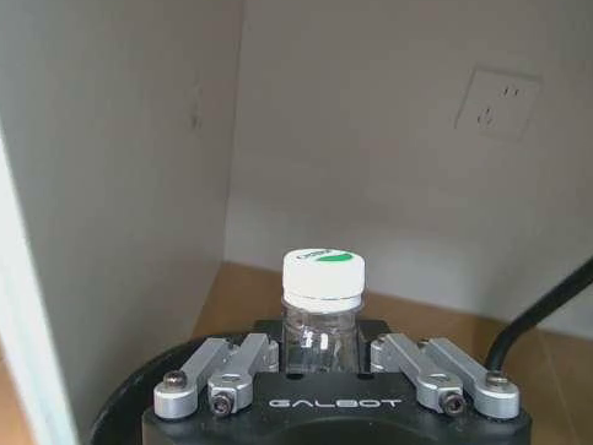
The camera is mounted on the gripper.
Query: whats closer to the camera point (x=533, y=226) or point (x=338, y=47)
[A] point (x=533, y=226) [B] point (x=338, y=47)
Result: B
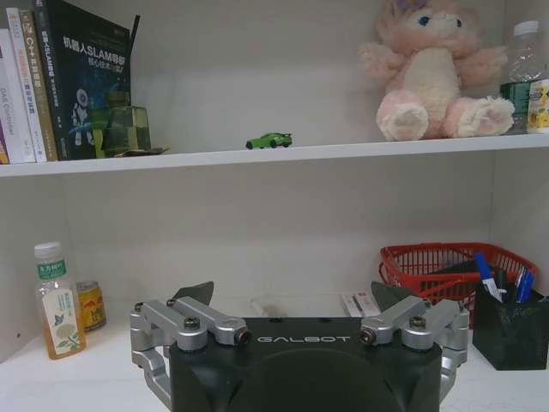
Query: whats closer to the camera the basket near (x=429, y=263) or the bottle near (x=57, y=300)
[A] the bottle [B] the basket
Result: A
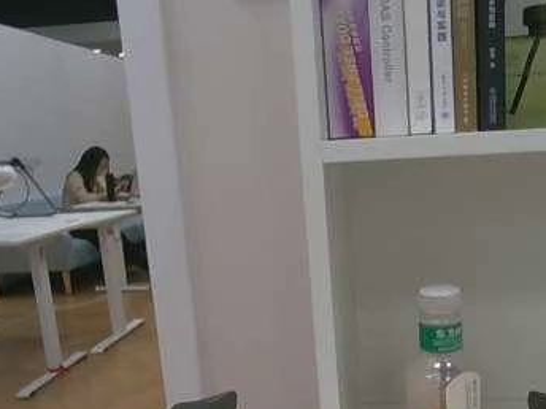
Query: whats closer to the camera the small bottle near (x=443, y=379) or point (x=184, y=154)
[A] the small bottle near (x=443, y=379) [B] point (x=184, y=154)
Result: A
